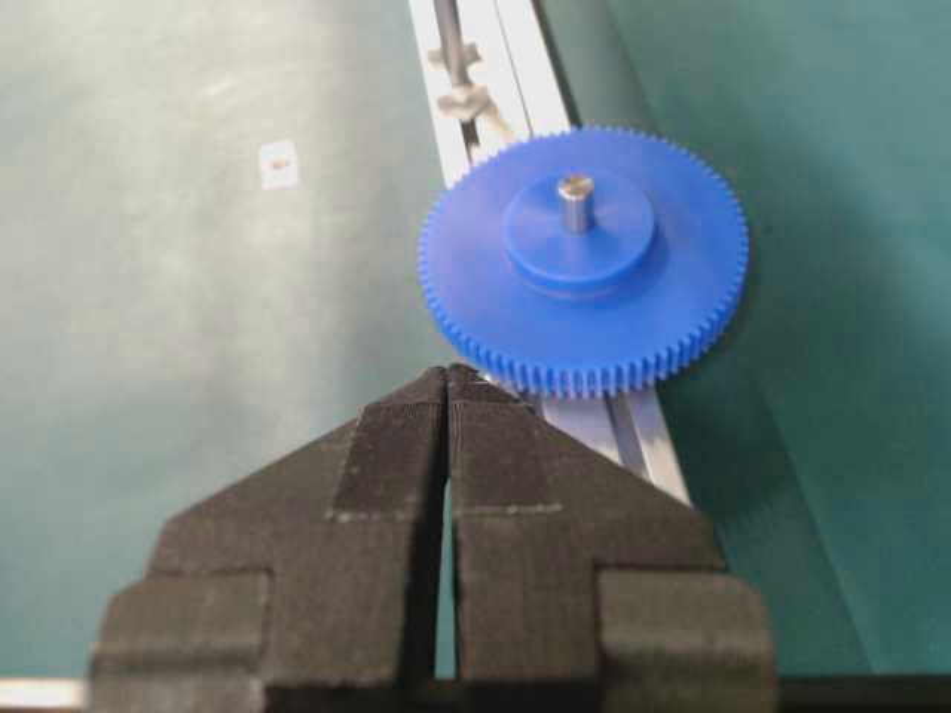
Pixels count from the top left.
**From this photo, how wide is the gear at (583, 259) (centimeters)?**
11.3 cm

